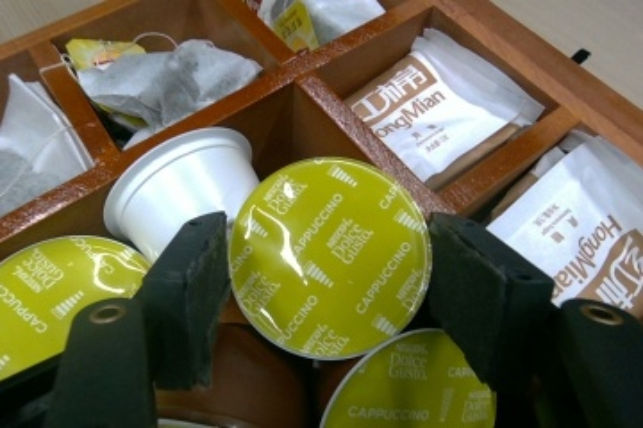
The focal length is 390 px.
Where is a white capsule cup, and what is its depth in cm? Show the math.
Pixel: (183, 188)
Edge pixels: (104, 215), (253, 172)
Apparent span = sqrt((253 - 104)**2 + (215 - 172)**2) = 155 px
Actual span ~ 4.6 cm
Depth = focal length * actual span / apparent span = 390 * 4.6 / 155 = 11.6 cm
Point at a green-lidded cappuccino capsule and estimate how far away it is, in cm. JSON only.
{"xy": [329, 255], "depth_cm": 10.0}
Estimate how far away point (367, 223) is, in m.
0.102
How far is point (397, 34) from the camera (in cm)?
13.9
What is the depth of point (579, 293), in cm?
10.7
